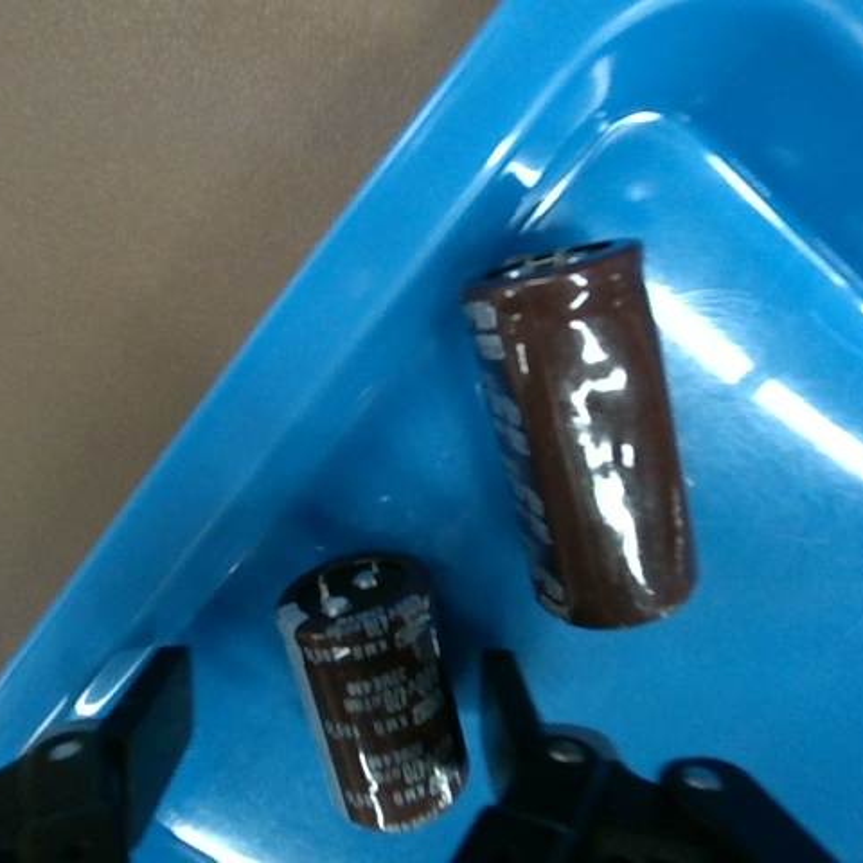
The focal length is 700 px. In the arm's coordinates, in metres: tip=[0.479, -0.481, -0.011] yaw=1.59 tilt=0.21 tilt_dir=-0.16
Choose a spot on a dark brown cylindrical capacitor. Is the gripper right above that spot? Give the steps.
Dark brown cylindrical capacitor: pixel (358, 628)
Going straight down, the gripper lands at: (334, 702)
Offset right in the image ~ 0.009 m
Offset up in the image ~ 0.041 m
Image right, in the arm's axes = (cos(yaw), sin(yaw)) = (cos(1.59), sin(1.59)) = (-0.019, 1.000)
Image up, in the arm's axes = (-sin(yaw), cos(yaw)) = (-1.000, -0.019)
Move = offset right * image right + offset up * image up = 0.009 * (-0.019, 1.000) + 0.041 * (-1.000, -0.019) = (-0.041, 0.008) m
Goal = tip + move = (0.479, -0.481) + (-0.041, 0.008) = (0.438, -0.473) m
Length of the move = sqrt((-0.041)**2 + 0.008**2) = 0.042 m
Lined up (within 0.02 m)? 0.042 >= 0.02, so no
